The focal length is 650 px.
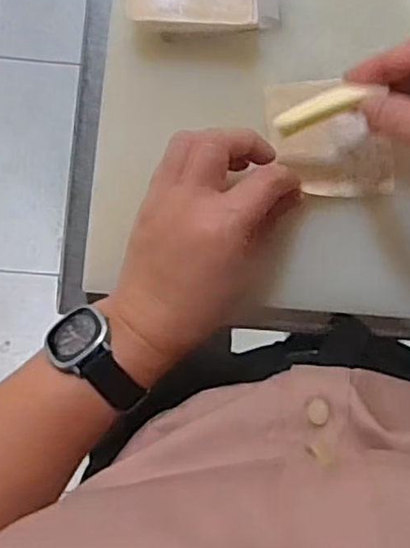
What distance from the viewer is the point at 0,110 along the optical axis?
132.3 centimetres

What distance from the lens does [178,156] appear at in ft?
1.163

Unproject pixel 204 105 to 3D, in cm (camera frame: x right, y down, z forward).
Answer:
(0.0, -10.8, 40.9)

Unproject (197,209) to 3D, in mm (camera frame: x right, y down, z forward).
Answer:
(-3, -35, 350)

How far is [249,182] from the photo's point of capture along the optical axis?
35.4 cm

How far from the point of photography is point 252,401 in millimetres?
320

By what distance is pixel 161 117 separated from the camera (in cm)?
41.0

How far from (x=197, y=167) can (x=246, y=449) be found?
0.470 feet

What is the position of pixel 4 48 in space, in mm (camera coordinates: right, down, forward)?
(-394, -451, 1301)

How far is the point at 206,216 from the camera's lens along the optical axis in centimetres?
34.6

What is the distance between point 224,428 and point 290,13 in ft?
0.822

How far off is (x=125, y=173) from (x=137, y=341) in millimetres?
111

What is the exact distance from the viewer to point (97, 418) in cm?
36.6

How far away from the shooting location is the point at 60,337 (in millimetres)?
374

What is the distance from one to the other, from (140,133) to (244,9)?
101 millimetres

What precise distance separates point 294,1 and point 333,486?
293 millimetres

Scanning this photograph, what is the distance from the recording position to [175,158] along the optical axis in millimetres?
356
